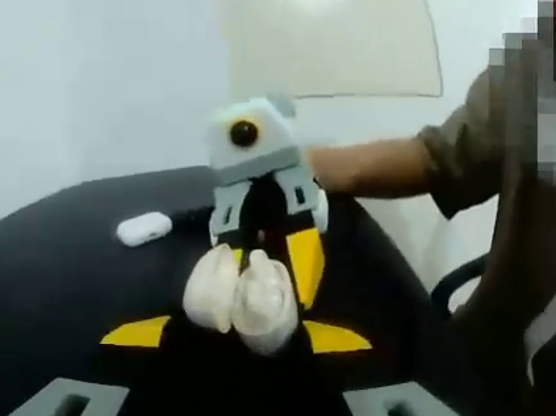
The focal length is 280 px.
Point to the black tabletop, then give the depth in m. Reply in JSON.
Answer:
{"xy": [7, 291], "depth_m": 0.159}

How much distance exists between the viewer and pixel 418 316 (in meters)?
0.14

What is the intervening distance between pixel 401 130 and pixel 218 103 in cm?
47.6

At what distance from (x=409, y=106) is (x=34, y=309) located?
814 millimetres

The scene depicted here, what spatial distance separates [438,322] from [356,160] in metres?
0.24

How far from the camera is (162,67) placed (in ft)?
1.90

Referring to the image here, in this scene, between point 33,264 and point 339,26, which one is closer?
point 33,264

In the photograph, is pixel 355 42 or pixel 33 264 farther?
pixel 355 42

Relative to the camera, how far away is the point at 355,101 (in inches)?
25.16

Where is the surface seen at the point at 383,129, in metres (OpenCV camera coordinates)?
(0.278, -0.198, 0.666)

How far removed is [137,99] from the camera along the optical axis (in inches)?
23.65

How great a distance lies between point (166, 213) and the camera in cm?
34.9

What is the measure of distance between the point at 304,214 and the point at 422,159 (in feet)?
0.71

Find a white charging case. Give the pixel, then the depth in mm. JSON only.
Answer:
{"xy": [145, 228], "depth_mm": 259}

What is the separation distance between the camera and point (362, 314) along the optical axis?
0.15m

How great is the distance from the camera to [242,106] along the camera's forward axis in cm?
20.8

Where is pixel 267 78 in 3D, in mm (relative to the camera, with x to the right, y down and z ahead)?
(-18, -307, 610)

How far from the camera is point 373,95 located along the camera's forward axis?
633 mm

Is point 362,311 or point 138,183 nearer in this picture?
point 362,311
